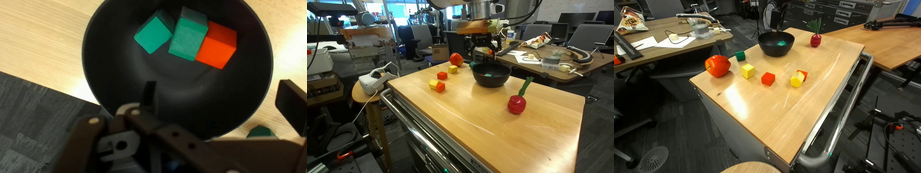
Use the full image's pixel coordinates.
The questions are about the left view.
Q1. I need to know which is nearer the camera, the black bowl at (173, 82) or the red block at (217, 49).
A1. The red block.

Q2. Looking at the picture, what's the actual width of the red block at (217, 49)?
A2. Around 1.2 inches.

